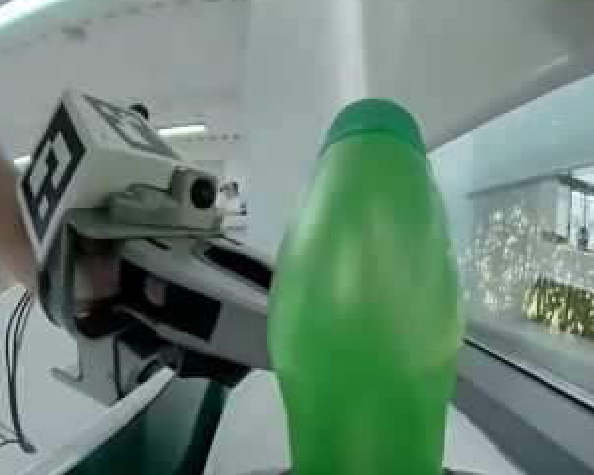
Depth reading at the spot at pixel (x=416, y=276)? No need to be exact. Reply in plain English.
The depth of the spot at pixel (x=416, y=276) is 6 centimetres.
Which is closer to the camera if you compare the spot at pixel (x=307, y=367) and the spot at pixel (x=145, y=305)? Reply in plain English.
In the comparison between the spot at pixel (x=307, y=367) and the spot at pixel (x=145, y=305), the closer to the camera is the spot at pixel (x=307, y=367).
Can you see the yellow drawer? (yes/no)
No
